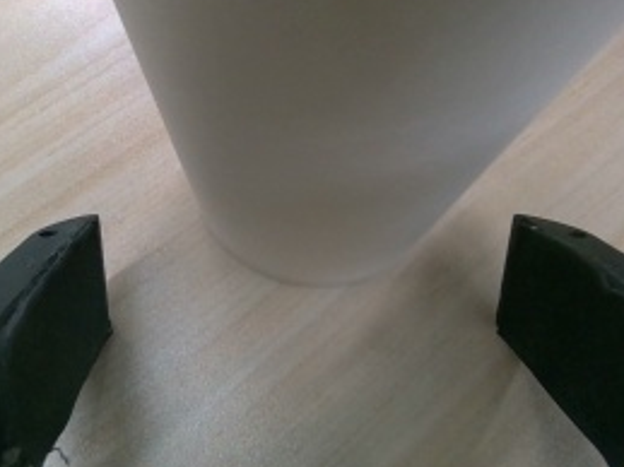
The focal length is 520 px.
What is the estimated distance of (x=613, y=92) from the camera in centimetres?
14.2

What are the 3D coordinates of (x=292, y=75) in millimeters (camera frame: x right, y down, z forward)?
(-2, -15, 50)

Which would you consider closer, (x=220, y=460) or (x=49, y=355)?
(x=49, y=355)

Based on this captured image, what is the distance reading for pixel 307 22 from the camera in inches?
1.71

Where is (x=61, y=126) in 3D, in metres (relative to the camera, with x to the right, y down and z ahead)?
(-0.062, -0.027, 0.123)

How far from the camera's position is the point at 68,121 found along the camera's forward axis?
124 millimetres

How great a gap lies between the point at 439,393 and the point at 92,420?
0.066 m

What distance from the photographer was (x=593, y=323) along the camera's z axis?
7.6 cm

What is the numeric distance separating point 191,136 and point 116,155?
5.8 cm

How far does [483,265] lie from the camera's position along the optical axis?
0.117 m

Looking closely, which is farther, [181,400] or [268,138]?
[181,400]

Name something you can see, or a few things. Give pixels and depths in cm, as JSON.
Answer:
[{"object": "cup", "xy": [367, 92], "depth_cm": 5.1}]

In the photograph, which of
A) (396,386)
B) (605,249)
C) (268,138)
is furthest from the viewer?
(396,386)

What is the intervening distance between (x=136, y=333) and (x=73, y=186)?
39mm

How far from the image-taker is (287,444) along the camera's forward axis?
0.097 meters

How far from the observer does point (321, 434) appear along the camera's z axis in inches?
3.88

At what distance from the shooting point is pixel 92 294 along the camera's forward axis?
0.083m

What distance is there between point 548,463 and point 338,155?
7.4 cm
